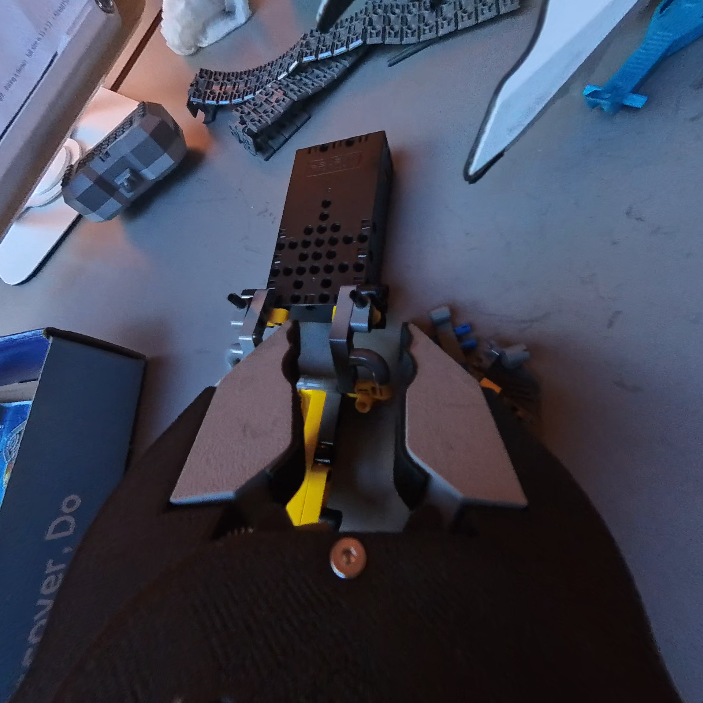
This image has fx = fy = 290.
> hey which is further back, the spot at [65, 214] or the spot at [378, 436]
the spot at [65, 214]
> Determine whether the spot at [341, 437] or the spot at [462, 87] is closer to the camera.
the spot at [341, 437]
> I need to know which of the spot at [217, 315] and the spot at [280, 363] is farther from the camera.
the spot at [217, 315]
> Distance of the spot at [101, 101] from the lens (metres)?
0.330 meters
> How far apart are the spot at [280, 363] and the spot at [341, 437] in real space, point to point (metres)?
0.065 meters
